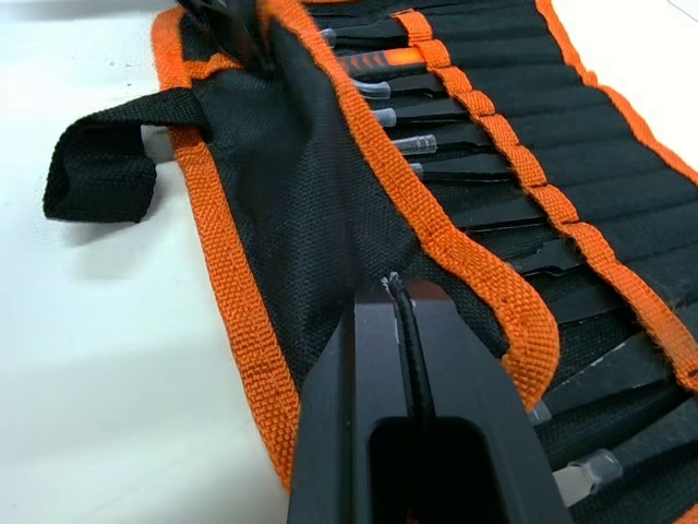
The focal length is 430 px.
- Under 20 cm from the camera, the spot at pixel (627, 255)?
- yes
